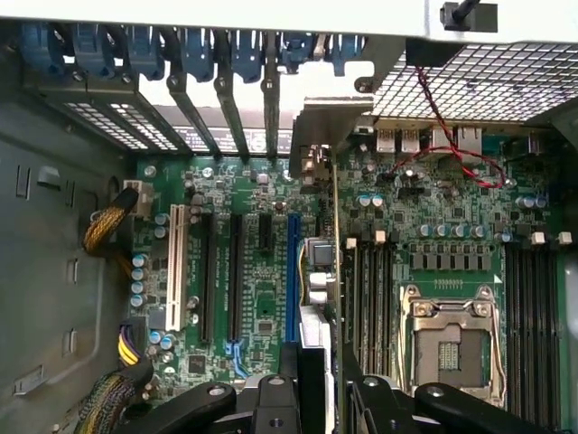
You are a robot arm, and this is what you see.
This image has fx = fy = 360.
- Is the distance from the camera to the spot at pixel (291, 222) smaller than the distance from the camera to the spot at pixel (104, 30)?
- no
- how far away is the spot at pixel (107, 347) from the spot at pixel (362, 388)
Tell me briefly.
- About 0.194 m, straight-line.
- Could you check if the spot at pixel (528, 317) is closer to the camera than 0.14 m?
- no
